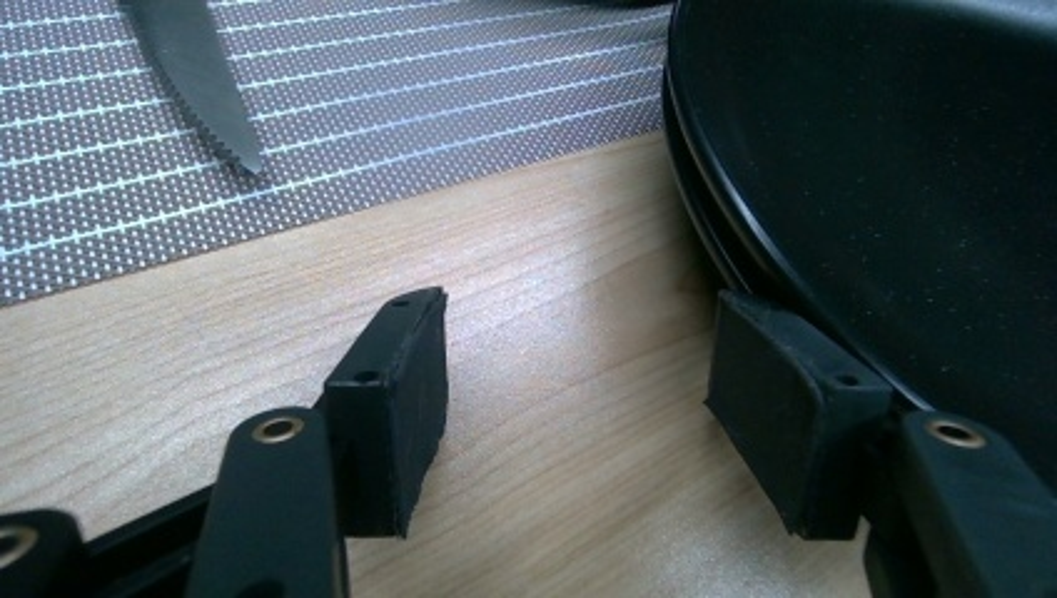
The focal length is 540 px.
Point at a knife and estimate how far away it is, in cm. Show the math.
Pixel: (180, 68)
Edges: (173, 95), (226, 67)
Size in the image = √((226 − 173)² + (95 − 67)²) = 60 px
Actual size ≈ 1.5 cm
Distance = focal length × actual size / size in the image = 540 × 1.5 / 60 = 13.5 cm
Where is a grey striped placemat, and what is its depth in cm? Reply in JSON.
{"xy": [412, 95], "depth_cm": 15.2}
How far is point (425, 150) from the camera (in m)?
0.143
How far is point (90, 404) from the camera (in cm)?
9.5
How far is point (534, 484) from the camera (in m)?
0.103
